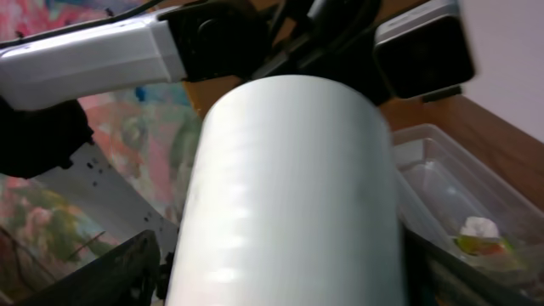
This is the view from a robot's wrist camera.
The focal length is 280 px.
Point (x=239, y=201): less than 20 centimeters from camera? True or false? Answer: true
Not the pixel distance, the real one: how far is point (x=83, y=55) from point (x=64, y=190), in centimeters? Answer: 17.5
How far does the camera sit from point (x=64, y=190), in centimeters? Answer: 32.3
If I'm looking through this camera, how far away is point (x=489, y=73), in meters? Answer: 0.692
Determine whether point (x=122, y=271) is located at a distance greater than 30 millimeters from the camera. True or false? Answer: true
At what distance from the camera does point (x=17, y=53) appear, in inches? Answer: 9.5
